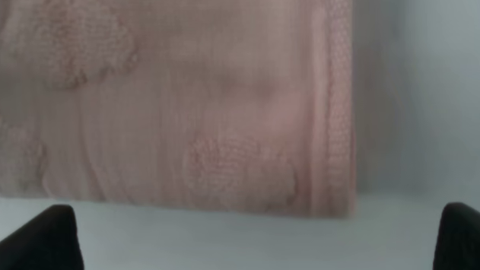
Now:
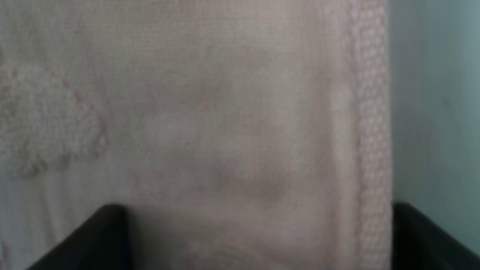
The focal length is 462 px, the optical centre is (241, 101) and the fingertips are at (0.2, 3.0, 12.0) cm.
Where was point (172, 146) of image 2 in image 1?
[191, 60]
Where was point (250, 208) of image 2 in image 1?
[248, 106]
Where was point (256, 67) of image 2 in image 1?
out of view
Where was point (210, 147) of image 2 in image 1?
[220, 59]
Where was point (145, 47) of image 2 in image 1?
out of view
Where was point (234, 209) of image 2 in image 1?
[235, 108]
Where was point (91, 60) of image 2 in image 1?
out of view
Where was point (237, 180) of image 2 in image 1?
[238, 85]
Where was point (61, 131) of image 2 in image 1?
[103, 48]
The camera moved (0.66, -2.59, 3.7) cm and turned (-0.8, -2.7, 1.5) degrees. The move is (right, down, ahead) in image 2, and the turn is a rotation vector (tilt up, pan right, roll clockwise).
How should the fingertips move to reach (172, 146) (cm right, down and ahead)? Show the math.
In image 1: (191, 60)
Lens distortion: small
Corrected for the turn = (191, 60) rotated by (0.8, 2.7, -1.5) degrees = (212, 55)
Shift in y = 55 - 146 = -91 px
Pixels from centre = 55 - 101 = -46 px
Depth = (focal length * move down - pixels from centre * move ahead) / shift = (462 * (-2.59) - (-46) * 3.7) / (-91) = (-1196.58 - (-170.2)) / (-91) = -1026.38 / (-91) = 11.3 cm
Right of the camera = (x - centre x) * depth / focal length = (172 - 241) * 11.3 / 462 = -1.7 cm
Down from the camera = (y - centre y) * depth / focal length = (146 - 101) * 11.3 / 462 = 1.1 cm
Offset = (right, down, depth) - fingertips = (-1.7, 1.1, 11.3) - (0.2, 3.0, 12.0) = (-1.9, -1.9, -0.7) cm
Between the fingers? no
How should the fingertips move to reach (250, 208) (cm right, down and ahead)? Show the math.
In image 1: (248, 106)
Lens distortion: small
Corrected for the turn = (248, 106) rotated by (0.8, 2.7, -1.5) degrees = (270, 99)
Shift in y = 99 - 208 = -109 px
Pixels from centre = 99 - 101 = -2 px
Depth = (focal length * move down - pixels from centre * move ahead) / shift = (462 * (-2.59) - (-2) * 3.7) / (-109) = (-1196.58 - (-7.4)) / (-109) = -1189.18 / (-109) = 10.9 cm
Right of the camera = (x - centre x) * depth / focal length = (250 - 241) * 10.9 / 462 = 0.2 cm
Down from the camera = (y - centre y) * depth / focal length = (208 - 101) * 10.9 / 462 = 2.5 cm
Offset = (right, down, depth) - fingertips = (0.2, 2.5, 10.9) - (0.2, 3.0, 12.0) = (0.0, -0.5, -1.1) cm
Between the fingers? yes
